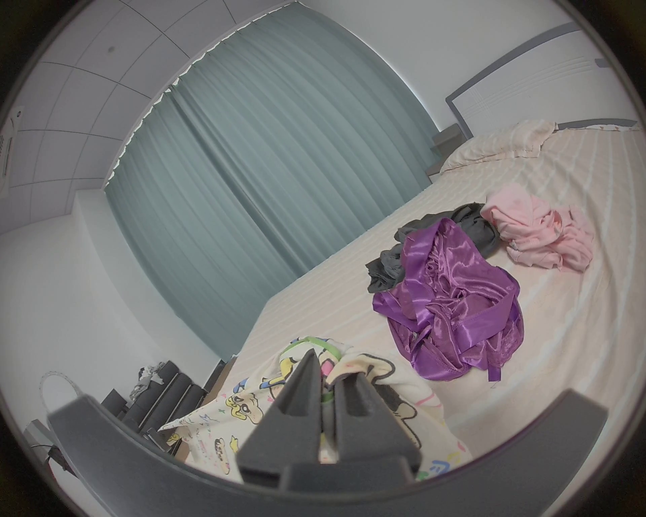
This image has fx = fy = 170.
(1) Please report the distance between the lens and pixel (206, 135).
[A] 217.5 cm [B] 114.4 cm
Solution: B
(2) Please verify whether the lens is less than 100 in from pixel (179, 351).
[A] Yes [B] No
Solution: A
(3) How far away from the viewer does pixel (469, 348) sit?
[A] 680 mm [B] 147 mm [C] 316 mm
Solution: B
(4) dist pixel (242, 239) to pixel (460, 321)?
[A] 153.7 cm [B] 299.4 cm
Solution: A
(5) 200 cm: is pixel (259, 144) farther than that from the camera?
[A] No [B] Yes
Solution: A
